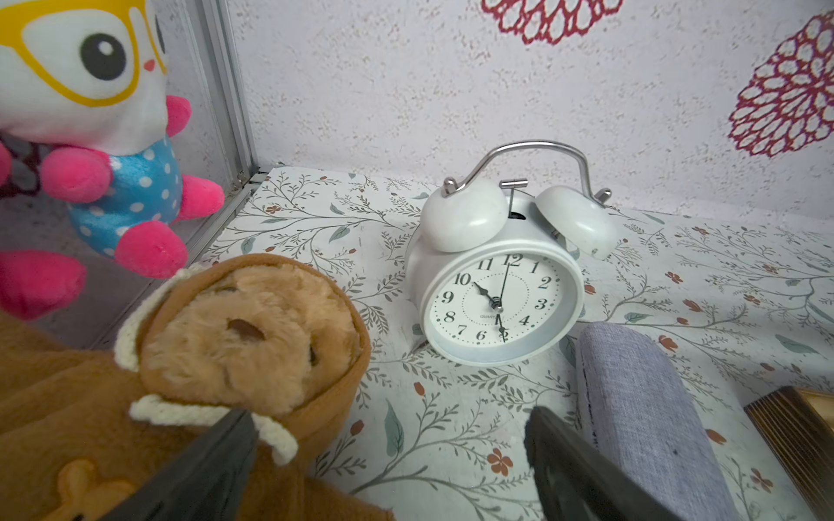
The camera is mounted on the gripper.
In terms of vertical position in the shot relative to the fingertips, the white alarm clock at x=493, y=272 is further up.
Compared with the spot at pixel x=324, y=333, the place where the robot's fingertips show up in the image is lower.
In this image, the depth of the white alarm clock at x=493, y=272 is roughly 7 inches.
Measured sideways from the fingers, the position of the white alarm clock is 2 inches to the right.
